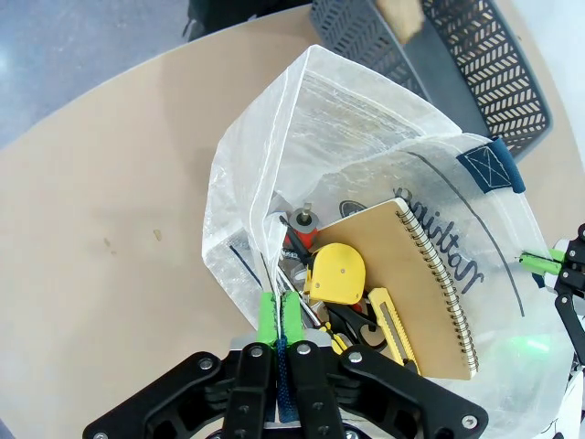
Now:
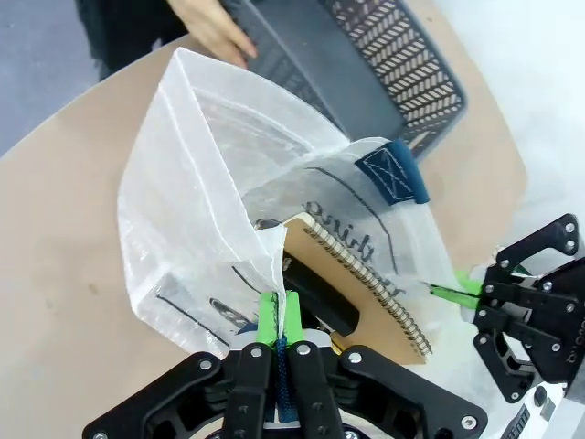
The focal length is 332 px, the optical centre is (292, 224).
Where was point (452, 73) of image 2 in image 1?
[540, 92]
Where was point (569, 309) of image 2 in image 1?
out of view
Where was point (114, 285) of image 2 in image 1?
[184, 236]
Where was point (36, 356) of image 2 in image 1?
[85, 291]
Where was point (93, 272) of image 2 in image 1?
[165, 219]
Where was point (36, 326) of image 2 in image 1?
[92, 261]
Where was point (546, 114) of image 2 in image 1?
out of view
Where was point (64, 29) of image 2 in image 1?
out of view
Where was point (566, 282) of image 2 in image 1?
out of view
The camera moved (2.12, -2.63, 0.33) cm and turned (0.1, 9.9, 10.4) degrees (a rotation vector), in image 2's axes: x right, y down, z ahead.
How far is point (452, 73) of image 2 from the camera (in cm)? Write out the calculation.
In image 1: (540, 92)
Lens distortion: too large to triangulate
Depth by eye: about 36.9 cm
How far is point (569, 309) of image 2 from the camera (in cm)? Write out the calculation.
In image 1: out of view, so can't triangulate
Depth by eye: about 13.6 cm
